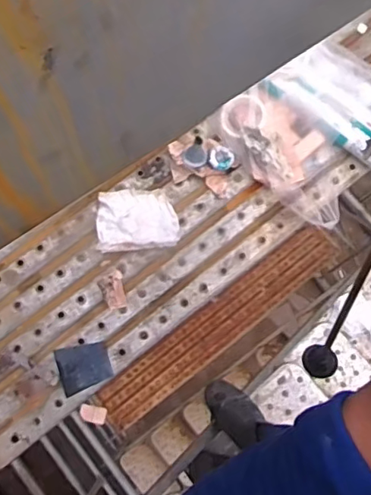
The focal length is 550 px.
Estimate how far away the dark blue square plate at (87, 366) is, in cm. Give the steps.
Endpoints: (58, 375), (110, 359)
Actual span ≈ 10.5 cm
Span in the image = √((110 - 58)² + (375 - 359)²) = 54 px
Depth = focal length × actual span / span in the image = 550 × 10.5 / 54 = 106.9 cm
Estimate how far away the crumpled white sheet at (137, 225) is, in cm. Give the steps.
Endpoints: (95, 221), (179, 221)
Actual span ≈ 17.1 cm
Span in the image = 179 - 95 = 84 px
Depth = focal length × actual span / span in the image = 550 × 17.1 / 84 = 112.0 cm
